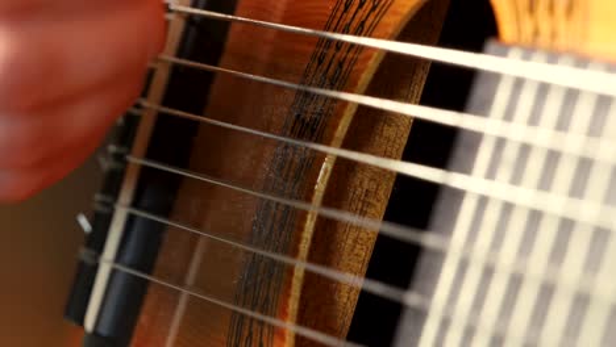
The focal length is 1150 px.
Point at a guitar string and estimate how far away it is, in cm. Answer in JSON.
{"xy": [391, 231], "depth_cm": 22.3}
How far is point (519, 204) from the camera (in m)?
0.200
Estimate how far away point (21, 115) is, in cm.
22.1
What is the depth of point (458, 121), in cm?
21.0
